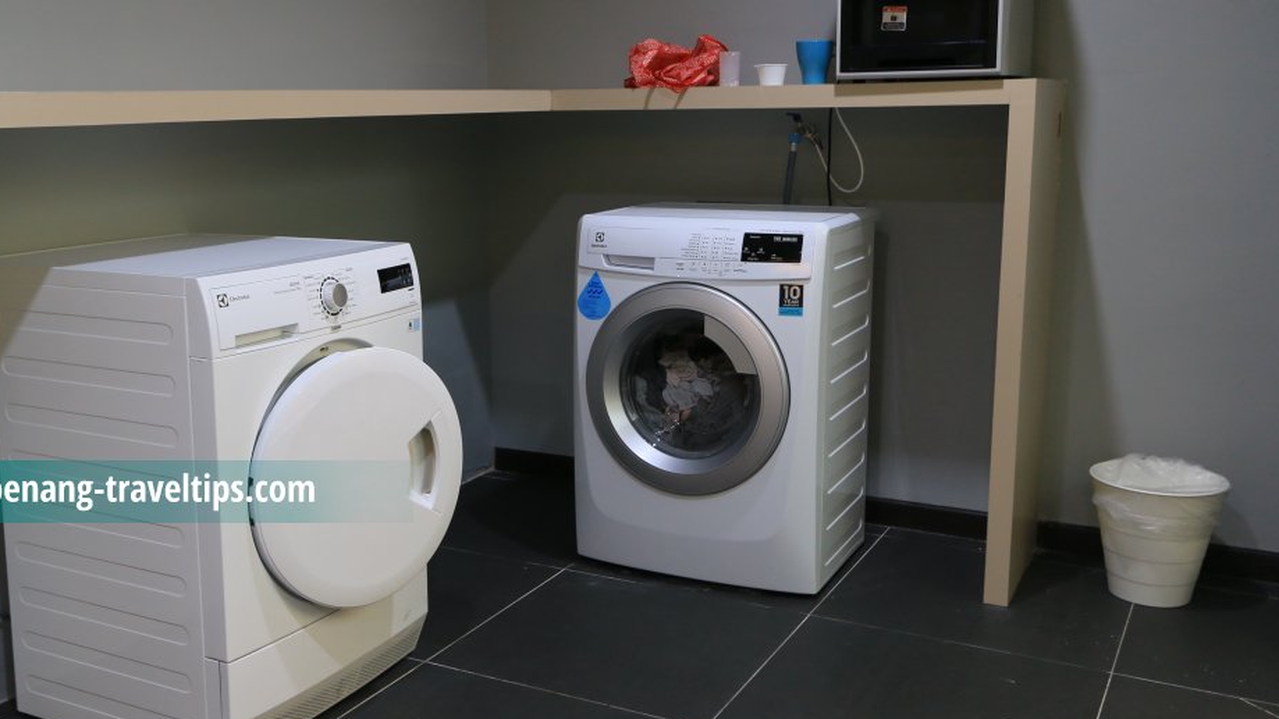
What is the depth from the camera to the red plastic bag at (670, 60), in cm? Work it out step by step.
Edges: (627, 57), (727, 50)
Real span across the view: about 24.0 cm
Apparent span = sqrt((727 - 627)^2 + (57 - 50)^2) = 100 px
Focal length: about 1280 px
Depth = focal length * real span / apparent span = 1280 * 24.0 / 100 = 307.2 cm
